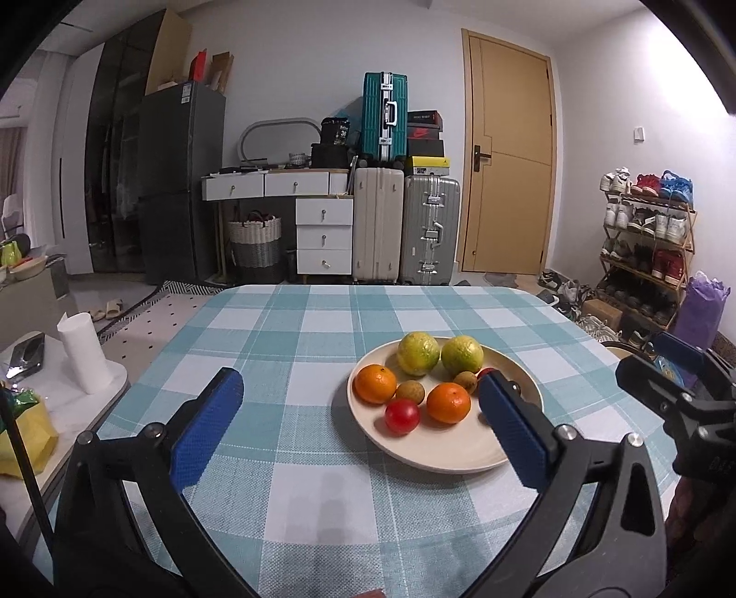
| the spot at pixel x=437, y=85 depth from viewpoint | 1.90 m. |
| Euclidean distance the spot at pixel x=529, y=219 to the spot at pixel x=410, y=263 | 1.41 m. |
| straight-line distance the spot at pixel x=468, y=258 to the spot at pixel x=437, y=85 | 1.59 m. |
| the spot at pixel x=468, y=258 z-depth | 2.43 m. |
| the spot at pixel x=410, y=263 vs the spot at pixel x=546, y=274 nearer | The spot at pixel x=410, y=263. |
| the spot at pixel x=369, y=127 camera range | 1.76 m. |
